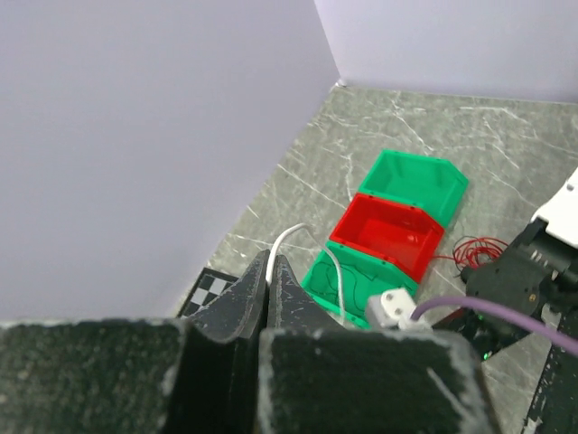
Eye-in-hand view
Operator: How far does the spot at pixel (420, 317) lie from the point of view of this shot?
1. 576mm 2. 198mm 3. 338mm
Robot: 3
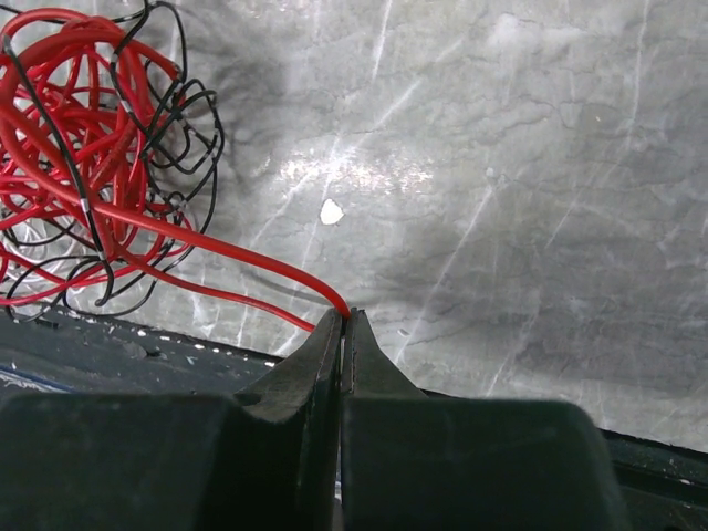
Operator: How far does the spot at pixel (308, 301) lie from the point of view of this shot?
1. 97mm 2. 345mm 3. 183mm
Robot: 3
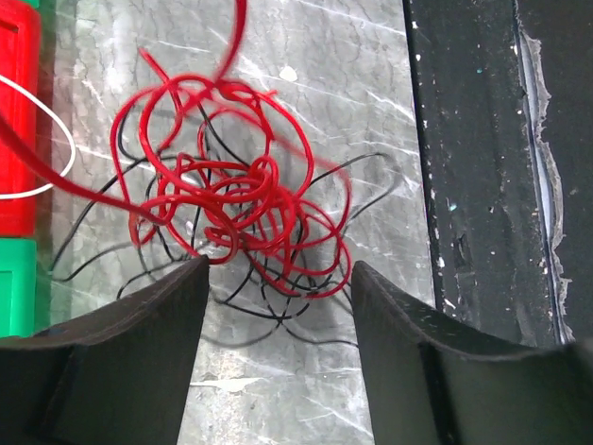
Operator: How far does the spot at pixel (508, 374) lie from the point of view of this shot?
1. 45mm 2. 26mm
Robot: 1
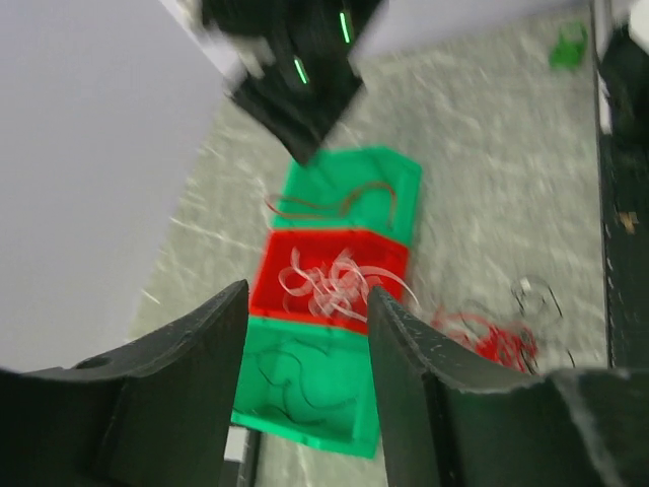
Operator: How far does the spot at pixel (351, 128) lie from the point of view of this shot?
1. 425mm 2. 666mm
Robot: 2
